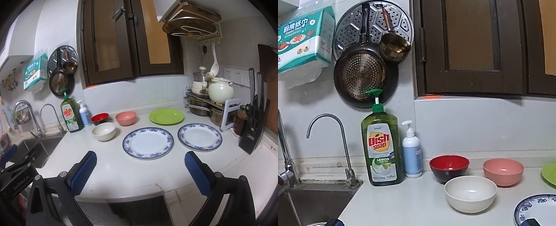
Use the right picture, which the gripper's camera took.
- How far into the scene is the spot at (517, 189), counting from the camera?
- Roughly 51.7 centimetres.
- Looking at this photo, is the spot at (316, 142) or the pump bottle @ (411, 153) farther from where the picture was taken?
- The spot at (316, 142).
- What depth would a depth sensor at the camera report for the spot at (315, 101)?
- Roughly 72.8 centimetres.
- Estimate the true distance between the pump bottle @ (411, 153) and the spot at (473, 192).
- Roughly 23.1 centimetres.
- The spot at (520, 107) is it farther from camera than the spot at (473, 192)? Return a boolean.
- True
